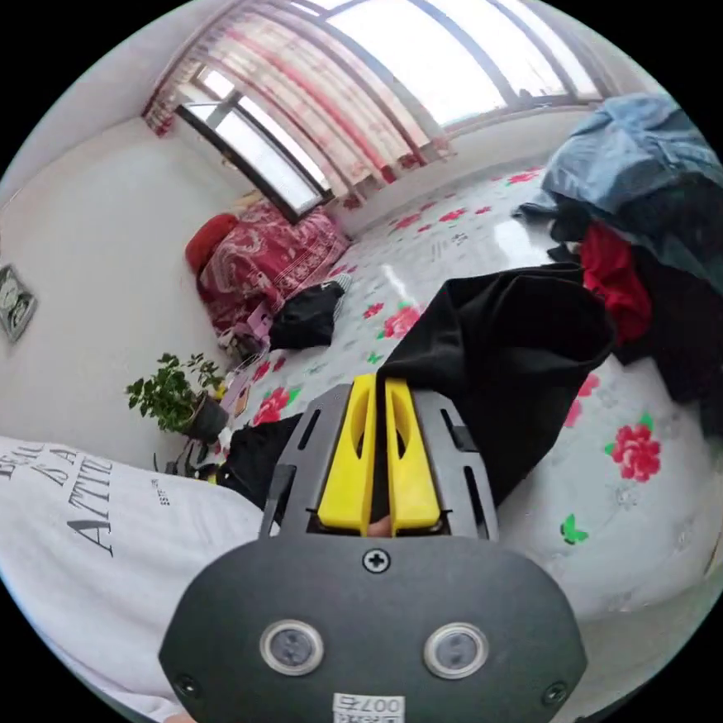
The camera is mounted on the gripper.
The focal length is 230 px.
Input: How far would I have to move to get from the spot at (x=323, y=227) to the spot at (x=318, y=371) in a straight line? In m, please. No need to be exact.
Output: about 1.32 m
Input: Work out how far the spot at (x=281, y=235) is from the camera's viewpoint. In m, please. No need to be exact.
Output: about 1.30 m
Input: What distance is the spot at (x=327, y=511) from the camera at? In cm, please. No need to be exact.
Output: about 6 cm
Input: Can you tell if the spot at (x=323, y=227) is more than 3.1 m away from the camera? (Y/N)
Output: N
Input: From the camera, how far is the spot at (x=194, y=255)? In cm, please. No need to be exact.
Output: about 119 cm
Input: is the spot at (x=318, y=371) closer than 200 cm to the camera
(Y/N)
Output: Y
